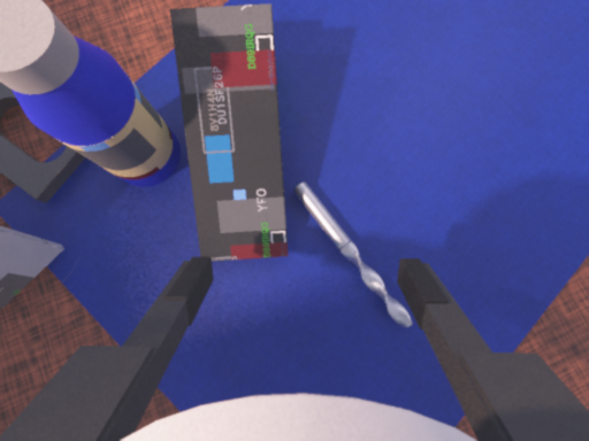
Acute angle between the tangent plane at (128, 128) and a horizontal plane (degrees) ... 90
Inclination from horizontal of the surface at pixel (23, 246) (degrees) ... 79
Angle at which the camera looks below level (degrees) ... 79
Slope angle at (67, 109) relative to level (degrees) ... 68
